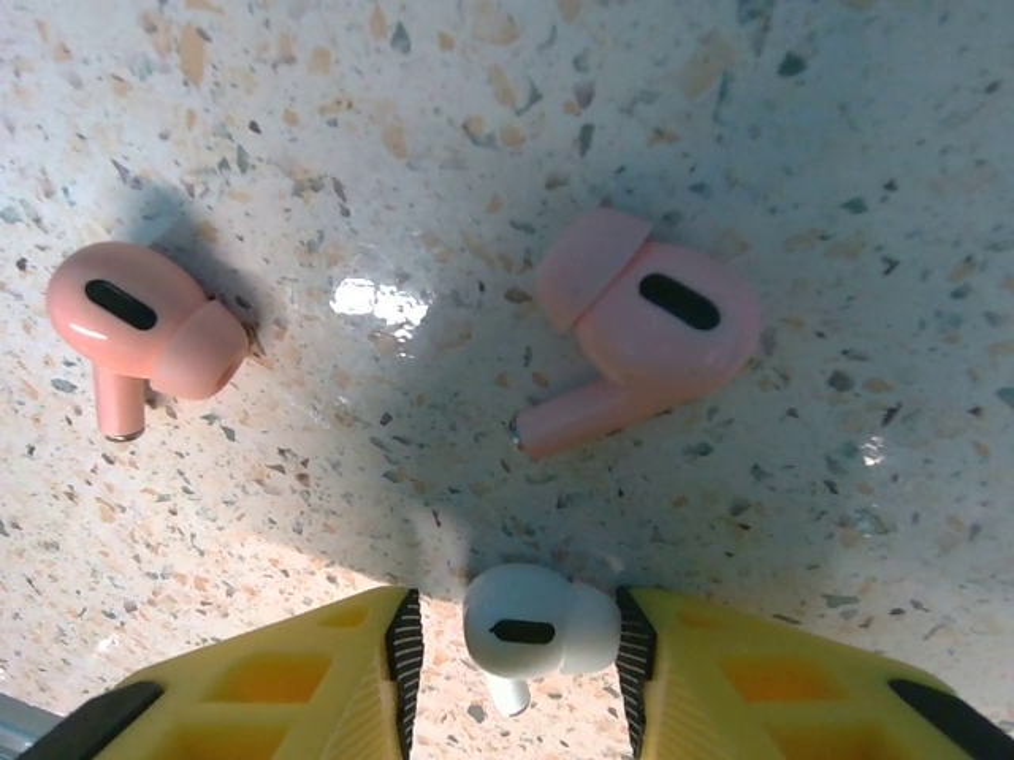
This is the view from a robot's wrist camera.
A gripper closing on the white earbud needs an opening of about 2 cm.
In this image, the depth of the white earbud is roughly 8 cm.
